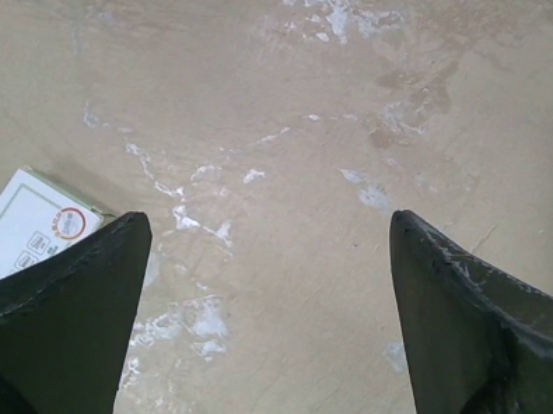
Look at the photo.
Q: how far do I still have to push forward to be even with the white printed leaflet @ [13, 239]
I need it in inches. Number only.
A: 2.8
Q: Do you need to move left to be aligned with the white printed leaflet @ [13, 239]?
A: yes
